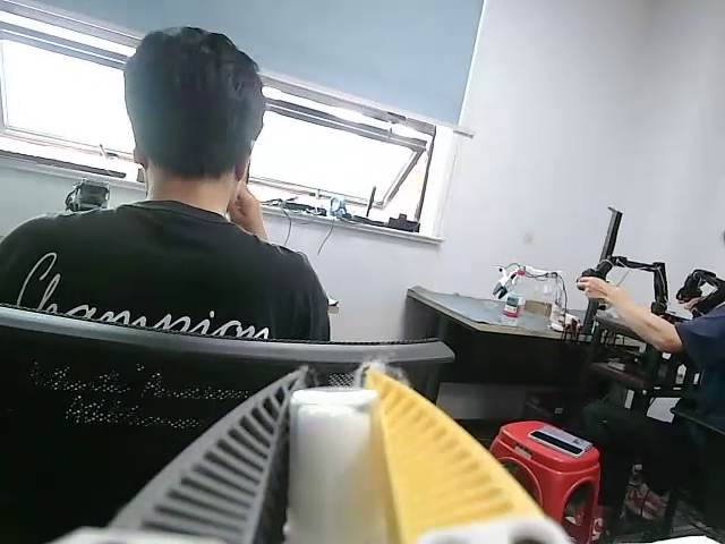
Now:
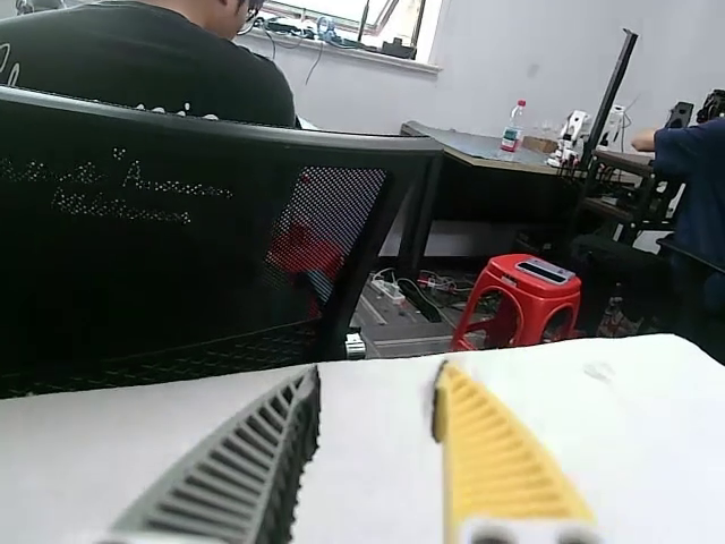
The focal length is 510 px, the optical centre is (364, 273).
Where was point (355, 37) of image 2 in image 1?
[363, 213]
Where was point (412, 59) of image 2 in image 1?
[417, 232]
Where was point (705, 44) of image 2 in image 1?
[689, 215]
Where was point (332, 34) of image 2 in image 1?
[343, 212]
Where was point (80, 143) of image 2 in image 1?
[108, 359]
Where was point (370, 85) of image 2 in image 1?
[377, 254]
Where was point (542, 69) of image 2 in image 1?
[537, 239]
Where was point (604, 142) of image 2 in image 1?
[602, 306]
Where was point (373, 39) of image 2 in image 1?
[380, 213]
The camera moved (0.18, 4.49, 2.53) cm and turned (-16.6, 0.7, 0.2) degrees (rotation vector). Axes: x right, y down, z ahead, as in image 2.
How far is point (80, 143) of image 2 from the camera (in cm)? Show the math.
In image 1: (108, 359)
Lens distortion: small
Corrected for the turn = (108, 359) rotated by (16.6, -0.7, -0.2) degrees = (102, 211)
Parallax in y = 211 - 143 = 68 px
Pixels from centre = 211 - 273 = -62 px
Depth = (focal length * move down - pixels from centre * move ahead) / parallax = (510 * 4.49 - (-62) * 2.53) / 68 = (2289.9 - (-156.86)) / 68 = 2446.76 / 68 = 36.0 cm
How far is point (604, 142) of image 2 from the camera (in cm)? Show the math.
In image 1: (602, 306)
Lens distortion: small
Corrected for the turn = (602, 306) rotated by (16.6, -0.7, -0.2) degrees = (600, 156)
Parallax in y = 156 - 142 = 14 px
Pixels from centre = 156 - 273 = -117 px
Depth = (focal length * move down - pixels from centre * move ahead) / parallax = (510 * 4.49 - (-117) * 2.53) / 14 = (2289.9 - (-296.01)) / 14 = 2585.91 / 14 = 184.7 cm
